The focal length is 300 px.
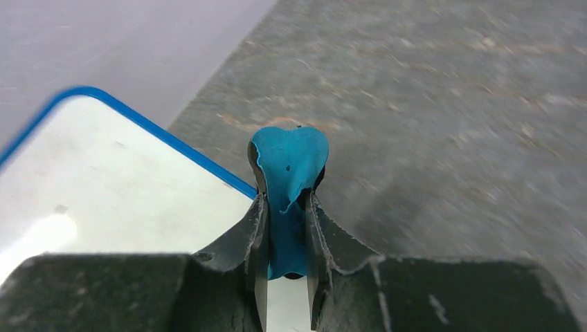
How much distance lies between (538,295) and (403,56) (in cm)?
25.2

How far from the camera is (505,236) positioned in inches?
6.19

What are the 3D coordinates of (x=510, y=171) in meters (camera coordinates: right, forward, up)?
(0.125, 0.169, -0.003)

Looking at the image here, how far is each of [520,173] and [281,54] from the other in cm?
27.3

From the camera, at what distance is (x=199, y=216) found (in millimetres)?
157

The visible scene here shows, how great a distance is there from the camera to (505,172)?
170 millimetres

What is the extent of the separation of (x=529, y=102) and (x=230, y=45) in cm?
38.0

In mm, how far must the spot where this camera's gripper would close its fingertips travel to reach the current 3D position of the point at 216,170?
46

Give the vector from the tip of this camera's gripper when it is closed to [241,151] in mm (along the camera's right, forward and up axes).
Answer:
(-51, 164, 33)

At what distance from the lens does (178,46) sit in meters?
0.457

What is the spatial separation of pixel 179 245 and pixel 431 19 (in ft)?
0.862

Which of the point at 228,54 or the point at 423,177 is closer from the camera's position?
the point at 423,177

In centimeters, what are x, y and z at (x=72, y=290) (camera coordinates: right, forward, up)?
(-2.4, 3.2, -1.3)

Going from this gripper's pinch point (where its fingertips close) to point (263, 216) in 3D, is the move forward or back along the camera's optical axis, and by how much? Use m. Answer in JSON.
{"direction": "back", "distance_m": 0.039}

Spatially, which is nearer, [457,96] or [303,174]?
[303,174]

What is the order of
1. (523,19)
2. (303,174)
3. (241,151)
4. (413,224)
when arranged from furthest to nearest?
1. (241,151)
2. (523,19)
3. (413,224)
4. (303,174)

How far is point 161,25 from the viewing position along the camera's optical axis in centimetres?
43.3

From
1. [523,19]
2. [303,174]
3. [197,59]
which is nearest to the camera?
[303,174]

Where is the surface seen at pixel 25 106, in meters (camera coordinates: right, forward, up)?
(-0.361, 0.403, 0.082)

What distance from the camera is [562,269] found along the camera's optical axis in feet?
0.458

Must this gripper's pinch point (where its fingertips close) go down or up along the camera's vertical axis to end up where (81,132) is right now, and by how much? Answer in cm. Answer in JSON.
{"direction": "up", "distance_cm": 3.4}

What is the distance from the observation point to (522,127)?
0.176 m

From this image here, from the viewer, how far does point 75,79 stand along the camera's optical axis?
414 mm

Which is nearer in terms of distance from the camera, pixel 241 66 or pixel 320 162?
pixel 320 162

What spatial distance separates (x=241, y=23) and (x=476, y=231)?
0.426 m

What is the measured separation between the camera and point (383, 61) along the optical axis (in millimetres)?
261

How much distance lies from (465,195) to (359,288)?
16.8 centimetres
